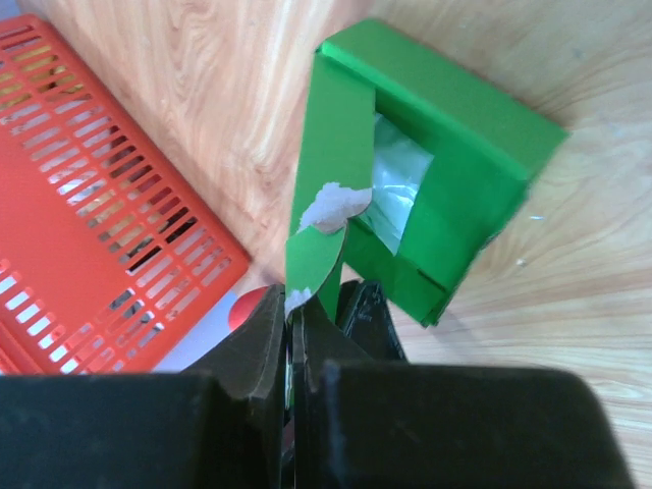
Which is nearer to us in this shot, the surface at (305, 234) or the surface at (90, 108)?
1. the surface at (305, 234)
2. the surface at (90, 108)
Answer: 1. the surface at (305, 234)
In three-dimensional space, how far apart are the surface at (17, 225) and the surface at (90, 108)?
1. 15 cm
2. 8 cm
Answer: 1. 15 cm
Is the surface at (17, 225) less than 20 cm from the camera?
1. Yes
2. No
Answer: 2. No
Please report the distance between the lens and the surface at (225, 279).
1. 47 cm
2. 31 cm
Answer: 1. 47 cm
From where this photo was taken, how far away is the surface at (39, 213)?
1. 82 cm
2. 40 cm
Answer: 2. 40 cm
Which is closer: the surface at (378, 36), the surface at (270, 24)?
1. the surface at (270, 24)
2. the surface at (378, 36)
Answer: 2. the surface at (378, 36)
